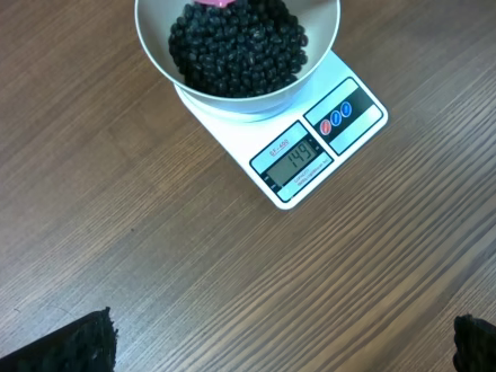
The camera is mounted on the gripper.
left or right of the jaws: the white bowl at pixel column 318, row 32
right
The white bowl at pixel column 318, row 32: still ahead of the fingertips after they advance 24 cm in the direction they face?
yes
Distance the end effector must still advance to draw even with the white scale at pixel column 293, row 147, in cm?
28.1 cm
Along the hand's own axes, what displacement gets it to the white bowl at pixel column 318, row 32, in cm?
2.3 cm right / 6.6 cm up / 30.6 cm forward
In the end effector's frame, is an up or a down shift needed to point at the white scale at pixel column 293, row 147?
down
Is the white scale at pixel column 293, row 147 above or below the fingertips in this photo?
above
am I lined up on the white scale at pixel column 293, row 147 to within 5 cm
yes
